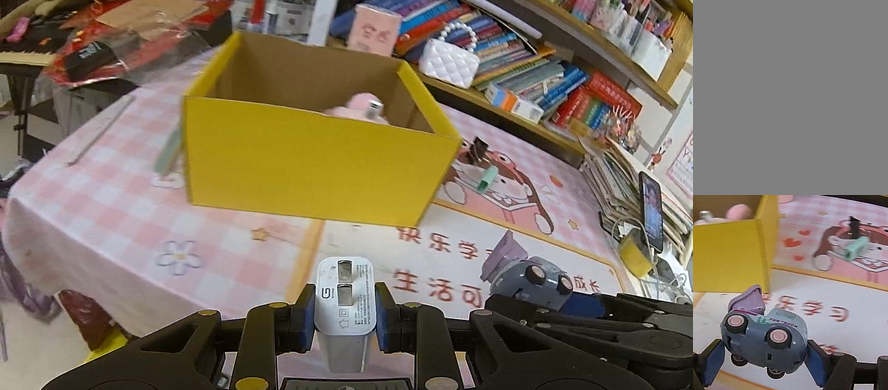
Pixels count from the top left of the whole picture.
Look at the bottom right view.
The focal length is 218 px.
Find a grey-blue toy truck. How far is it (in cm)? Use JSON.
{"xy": [763, 336], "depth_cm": 11.8}
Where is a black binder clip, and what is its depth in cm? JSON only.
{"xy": [854, 226], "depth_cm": 38.4}
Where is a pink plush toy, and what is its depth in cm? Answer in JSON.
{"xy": [739, 212], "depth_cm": 35.4}
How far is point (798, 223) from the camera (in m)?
0.47
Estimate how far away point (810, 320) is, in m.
0.28
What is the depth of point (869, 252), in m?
0.37
